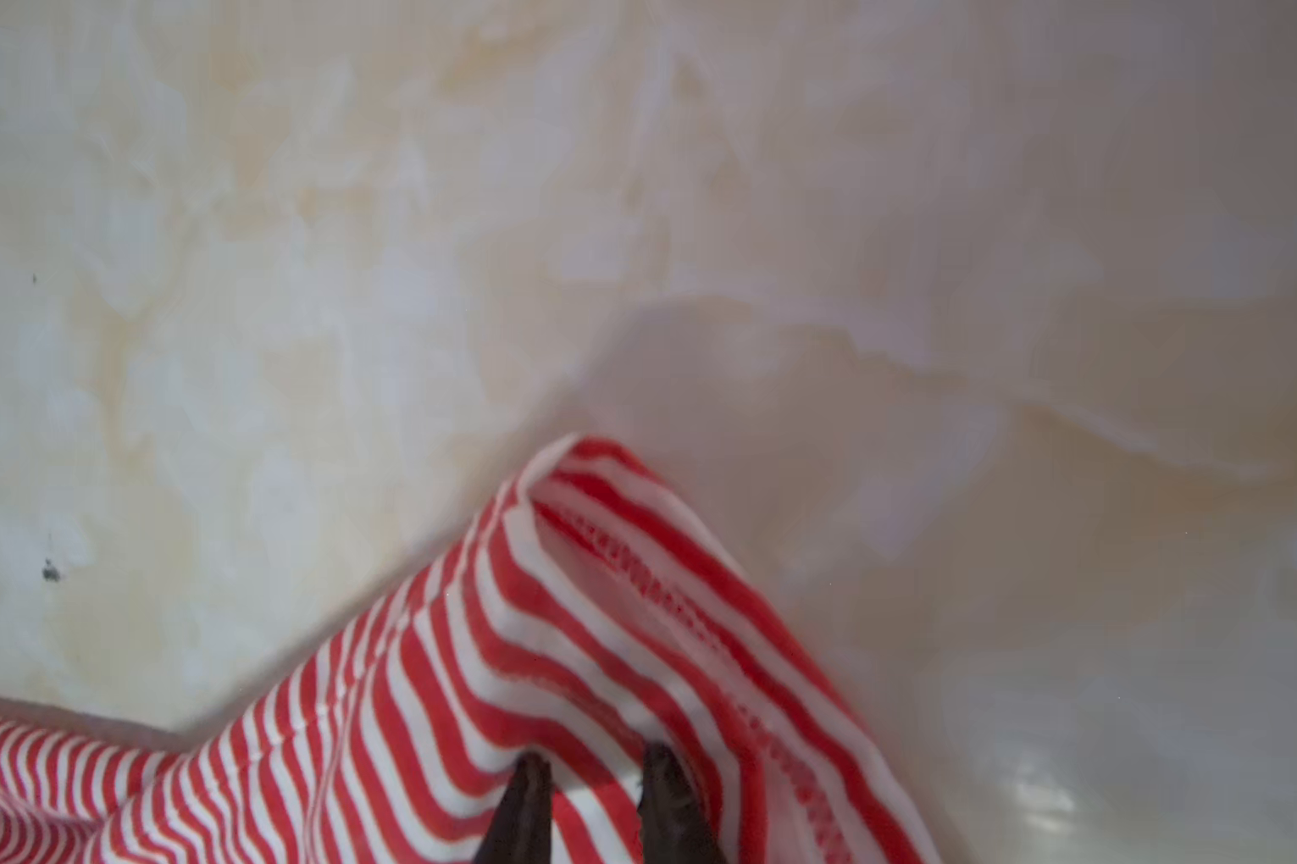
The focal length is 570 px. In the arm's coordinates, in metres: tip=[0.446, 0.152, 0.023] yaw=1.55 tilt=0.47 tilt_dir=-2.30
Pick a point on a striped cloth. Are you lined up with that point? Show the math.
Striped cloth: at (14, 851)
Spot straight below the gripper: (607, 780)
Gap right in the picture ≈ -0.210 m
Gap up in the picture ≈ -0.086 m
Picture right, in the arm's axes = (cos(yaw), sin(yaw)) = (cos(1.55), sin(1.55)) = (0.021, 1.000)
Picture up, in the arm's axes = (-sin(yaw), cos(yaw)) = (-1.000, 0.021)
Move = gap right × picture right + gap up × picture up = -0.210 × (0.021, 1.000) + (-0.086) × (-1.000, 0.021) = (0.082, -0.212) m
New position = tip + move = (0.446, 0.152) + (0.082, -0.212) = (0.528, -0.060) m
Distance to move = √(0.082² + (-0.212)²) = 0.227 m
Lined up (within 0.02 m)? 0.227 ≥ 0.02, so no
